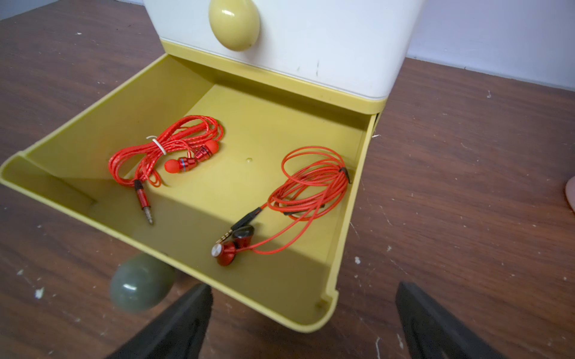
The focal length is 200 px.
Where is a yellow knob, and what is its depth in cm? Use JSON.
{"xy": [234, 16], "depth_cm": 11.4}
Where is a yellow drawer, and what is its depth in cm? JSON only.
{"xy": [272, 121], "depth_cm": 22.8}
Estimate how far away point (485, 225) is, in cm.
17.6
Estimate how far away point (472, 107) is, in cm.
27.5
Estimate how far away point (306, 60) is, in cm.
13.4
